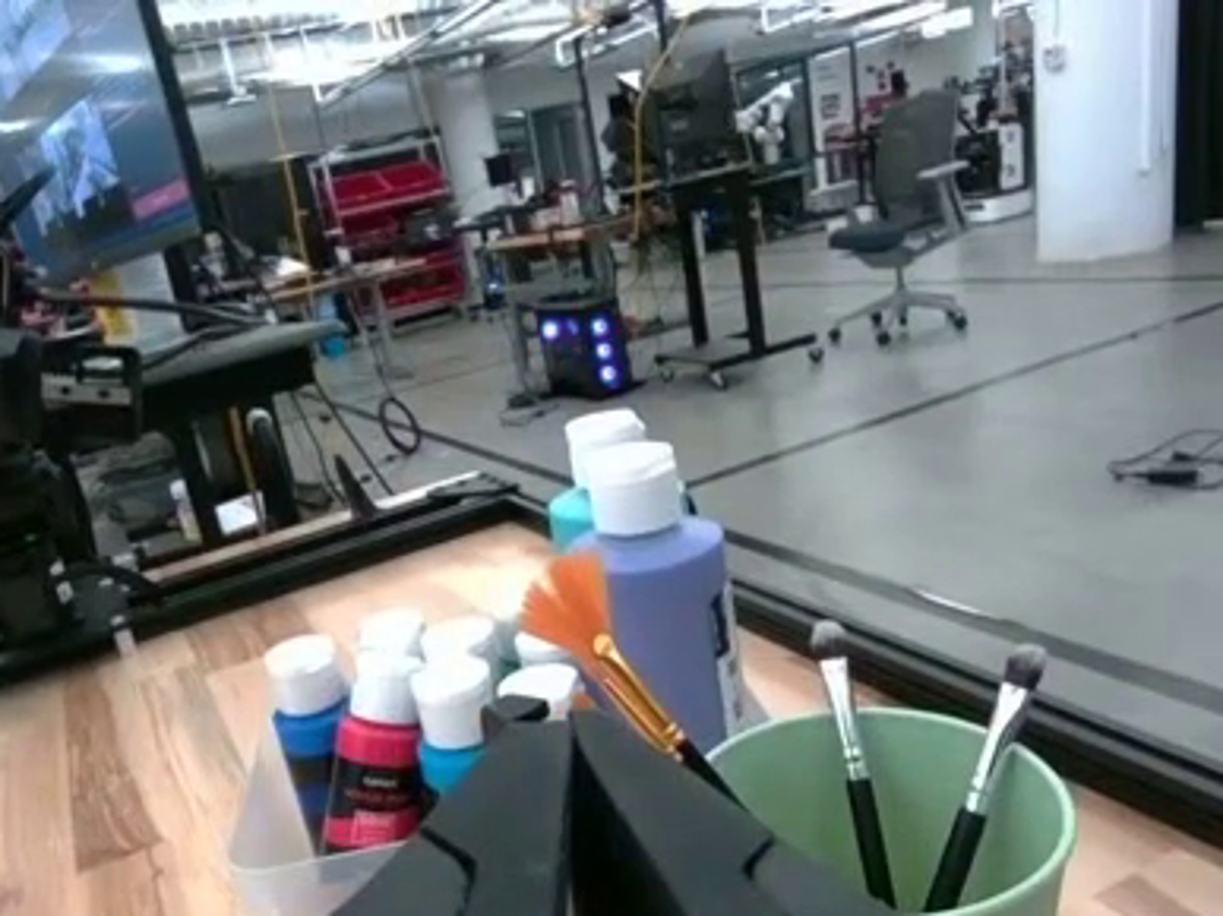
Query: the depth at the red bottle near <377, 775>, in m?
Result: 0.360 m
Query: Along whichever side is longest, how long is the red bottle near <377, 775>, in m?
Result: 0.066 m
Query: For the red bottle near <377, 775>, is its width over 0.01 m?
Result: yes
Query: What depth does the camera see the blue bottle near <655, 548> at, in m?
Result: 0.305 m
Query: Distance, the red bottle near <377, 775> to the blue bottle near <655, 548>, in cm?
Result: 12.9 cm
